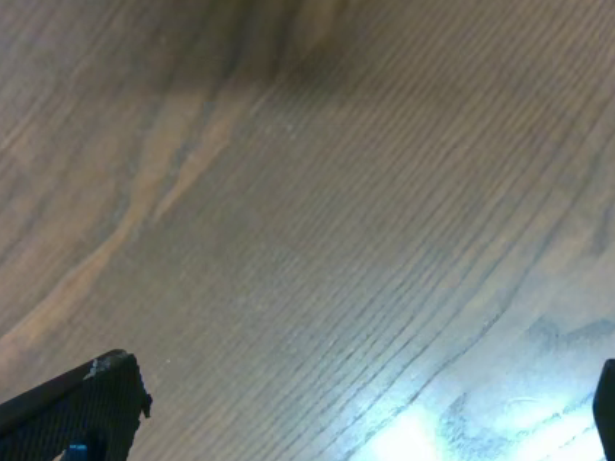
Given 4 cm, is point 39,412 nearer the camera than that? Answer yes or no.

No

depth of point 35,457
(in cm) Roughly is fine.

About 7 cm.

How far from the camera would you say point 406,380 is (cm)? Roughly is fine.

25 cm or so.

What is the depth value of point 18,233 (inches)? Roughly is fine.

11 in.

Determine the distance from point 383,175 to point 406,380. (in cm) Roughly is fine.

It comes to 11 cm.

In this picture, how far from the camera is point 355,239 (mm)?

That's 245 mm.

